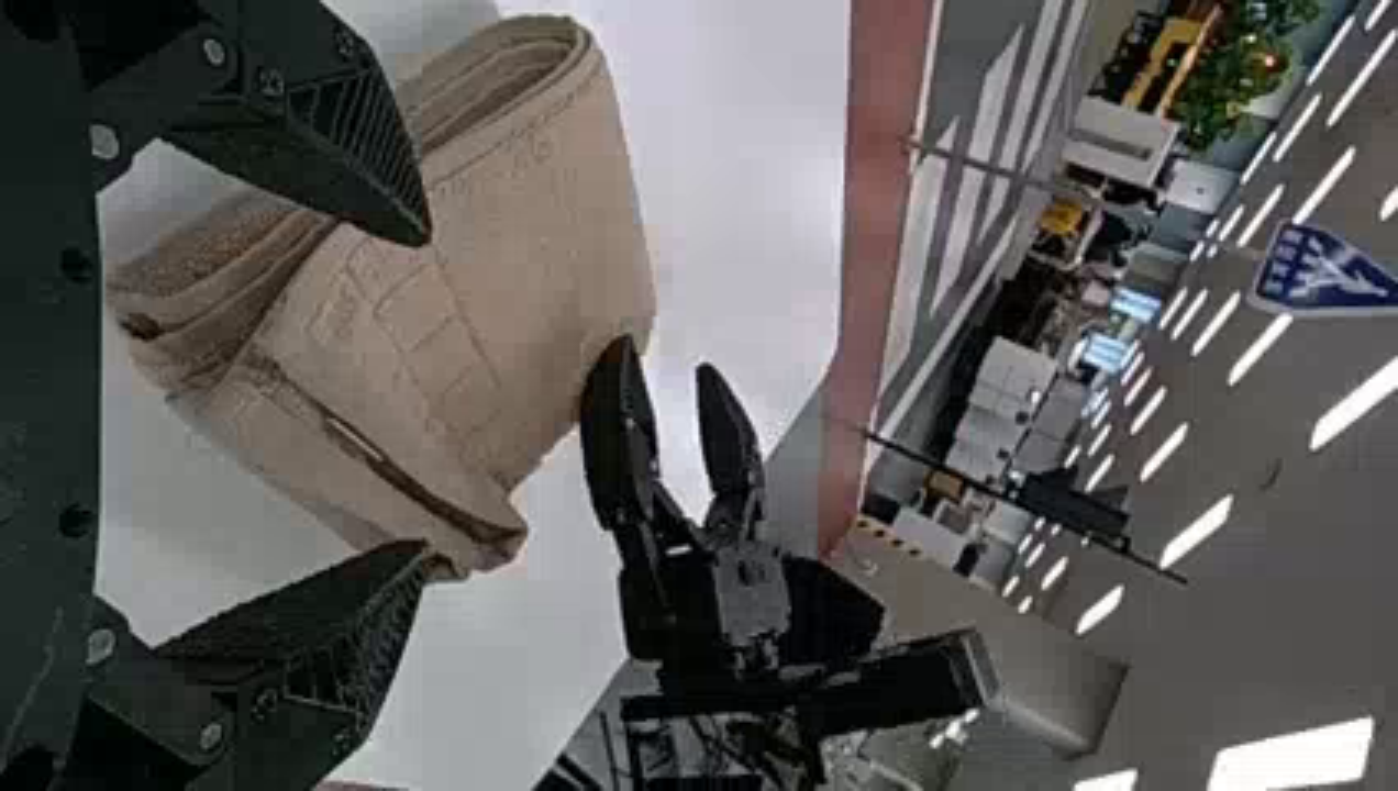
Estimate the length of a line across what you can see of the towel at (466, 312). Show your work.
Physical size ≈ 18.7 cm
Edges: (242, 460), (633, 202)
Size in pixels = √((633 - 242)² + (460 - 202)²) = 468 px
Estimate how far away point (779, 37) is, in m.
0.462
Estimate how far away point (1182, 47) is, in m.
7.044
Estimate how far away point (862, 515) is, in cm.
605.4
